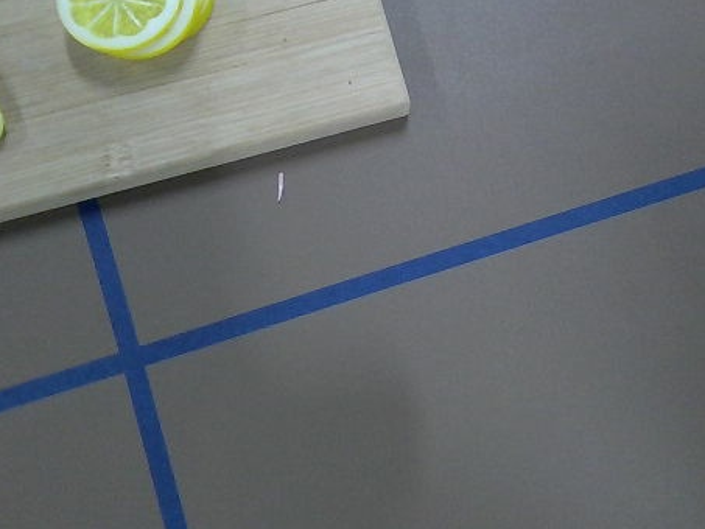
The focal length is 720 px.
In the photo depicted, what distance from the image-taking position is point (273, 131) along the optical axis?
0.35 metres

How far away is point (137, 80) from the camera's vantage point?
1.175 ft

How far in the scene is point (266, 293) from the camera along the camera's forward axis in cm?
36.0

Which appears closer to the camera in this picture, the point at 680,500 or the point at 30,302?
the point at 680,500

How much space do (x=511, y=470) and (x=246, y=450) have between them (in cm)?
12.7

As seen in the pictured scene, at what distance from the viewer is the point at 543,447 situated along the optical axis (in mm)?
344

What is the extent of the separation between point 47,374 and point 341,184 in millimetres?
169

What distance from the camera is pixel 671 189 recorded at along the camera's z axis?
1.164ft

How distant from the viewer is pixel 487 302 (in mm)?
353

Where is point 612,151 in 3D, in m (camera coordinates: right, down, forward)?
(0.133, -0.058, 0.359)

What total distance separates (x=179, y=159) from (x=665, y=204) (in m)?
0.24

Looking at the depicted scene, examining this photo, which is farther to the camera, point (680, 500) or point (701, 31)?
point (701, 31)

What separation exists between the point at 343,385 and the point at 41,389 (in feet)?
0.47

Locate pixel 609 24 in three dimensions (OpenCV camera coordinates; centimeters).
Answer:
(13.5, -12.7, 36.6)

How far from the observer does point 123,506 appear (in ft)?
1.15

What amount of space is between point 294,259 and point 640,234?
0.572 feet

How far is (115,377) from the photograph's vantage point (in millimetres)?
359

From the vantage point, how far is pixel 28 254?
36.8 cm

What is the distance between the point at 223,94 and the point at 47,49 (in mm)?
89

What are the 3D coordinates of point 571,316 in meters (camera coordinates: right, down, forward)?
(0.109, 0.026, 0.350)
